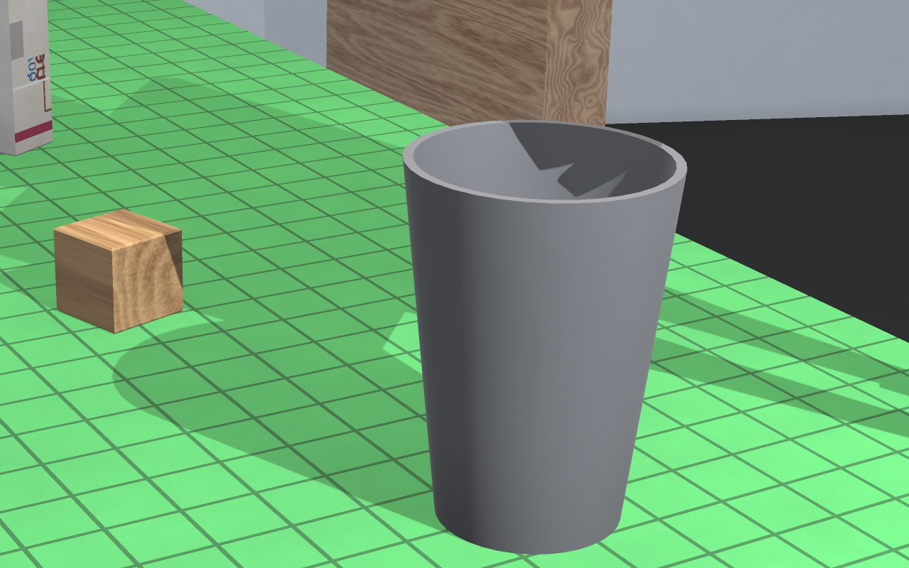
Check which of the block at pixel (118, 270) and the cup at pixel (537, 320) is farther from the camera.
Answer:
The block, I'd say.
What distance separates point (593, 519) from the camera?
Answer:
23.0 inches.
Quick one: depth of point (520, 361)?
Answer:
21.8 inches.
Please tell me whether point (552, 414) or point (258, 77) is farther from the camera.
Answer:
Probably point (258, 77).
